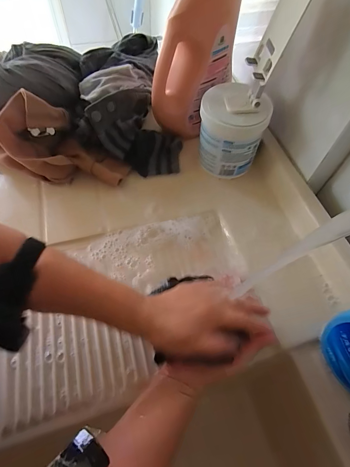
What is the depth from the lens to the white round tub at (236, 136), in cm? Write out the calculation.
Opposite edges: (232, 82), (232, 178)
Physical size across the view ≈ 17.0 cm
Apparent size = 178 - 82 = 96 px
Focal length ≈ 270 px
Distance = focal length × physical size / apparent size = 270 × 17.0 / 96 = 47.8 cm
